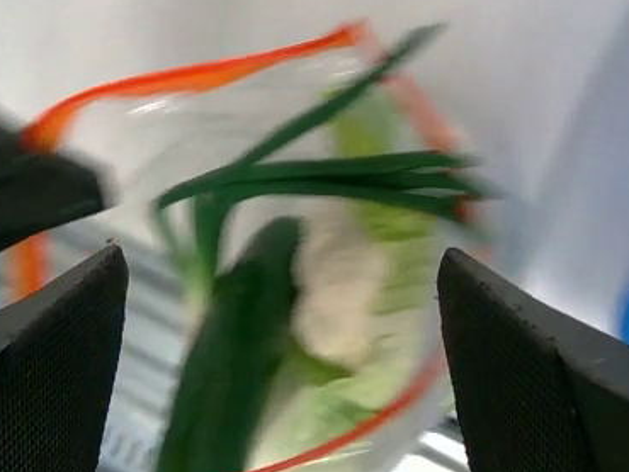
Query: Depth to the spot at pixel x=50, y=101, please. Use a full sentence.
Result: Looking through the camera, the spot at pixel x=50, y=101 is about 451 mm away.
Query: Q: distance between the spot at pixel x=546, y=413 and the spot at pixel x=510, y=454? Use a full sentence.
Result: From the spot at pixel x=546, y=413 to the spot at pixel x=510, y=454 it is 16 mm.
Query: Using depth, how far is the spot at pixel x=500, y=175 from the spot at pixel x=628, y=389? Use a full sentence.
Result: Measured point to point, the spot at pixel x=500, y=175 and the spot at pixel x=628, y=389 are 335 mm apart.
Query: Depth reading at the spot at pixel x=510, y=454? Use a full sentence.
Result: Looking through the camera, the spot at pixel x=510, y=454 is about 109 mm away.
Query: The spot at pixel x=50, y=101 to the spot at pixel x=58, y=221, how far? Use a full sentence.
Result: A string stretched from the spot at pixel x=50, y=101 to the spot at pixel x=58, y=221 would measure 254 mm.
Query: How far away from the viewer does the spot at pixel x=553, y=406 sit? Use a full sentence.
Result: The spot at pixel x=553, y=406 has a depth from the camera of 94 mm.
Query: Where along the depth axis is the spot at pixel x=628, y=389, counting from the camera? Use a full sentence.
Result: From the viewpoint of this photo, the spot at pixel x=628, y=389 is 78 mm away.
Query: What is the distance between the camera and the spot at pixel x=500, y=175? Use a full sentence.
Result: In this image, the depth of the spot at pixel x=500, y=175 is roughly 399 mm.
